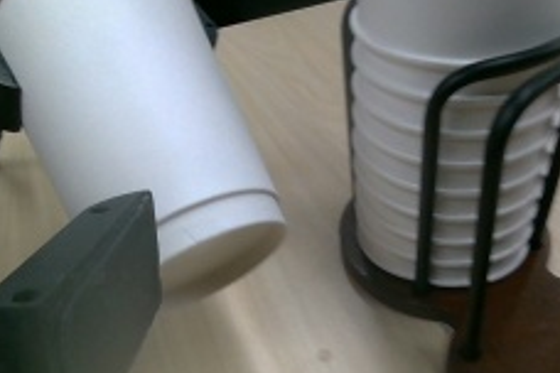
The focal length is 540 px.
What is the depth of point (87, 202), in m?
0.16
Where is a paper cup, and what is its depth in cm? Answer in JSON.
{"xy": [133, 121], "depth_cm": 15.5}
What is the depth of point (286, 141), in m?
0.38
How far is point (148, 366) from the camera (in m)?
0.24
